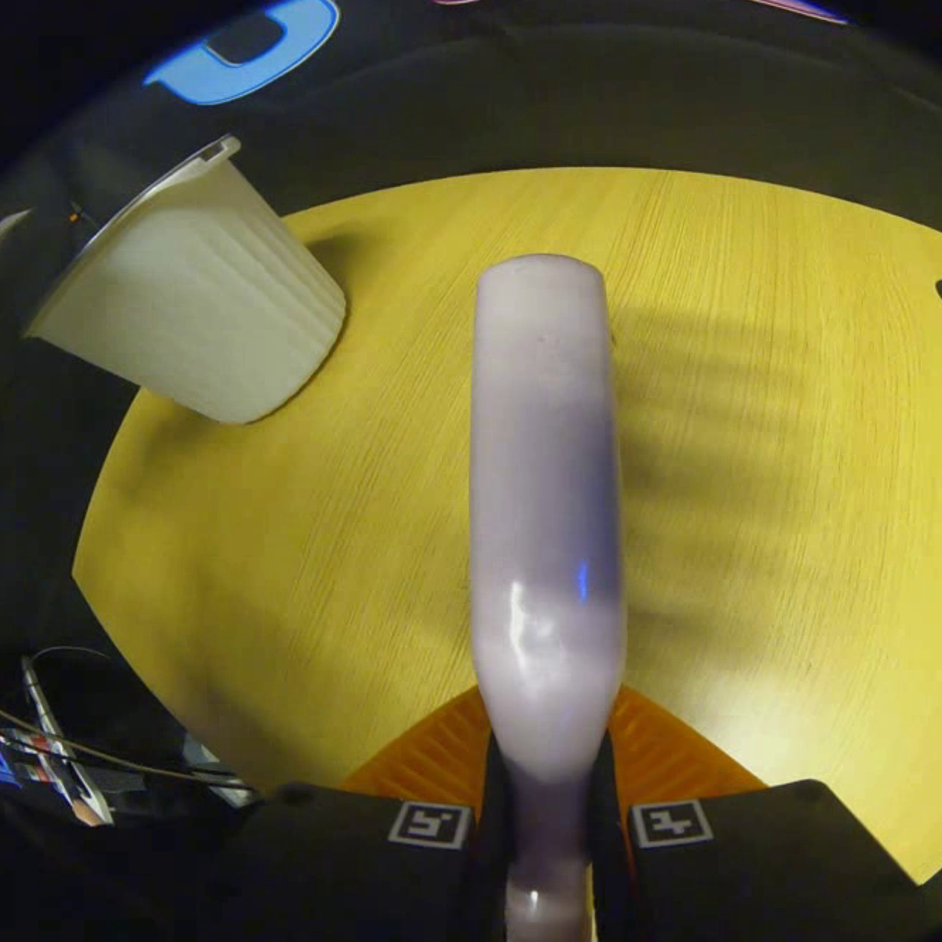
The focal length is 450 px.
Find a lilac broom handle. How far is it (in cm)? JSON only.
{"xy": [544, 514], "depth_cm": 9.4}
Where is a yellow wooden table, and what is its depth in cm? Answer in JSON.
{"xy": [835, 558], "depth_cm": 14.0}
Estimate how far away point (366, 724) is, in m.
0.168
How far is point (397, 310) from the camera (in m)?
0.228
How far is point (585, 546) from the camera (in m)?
0.094
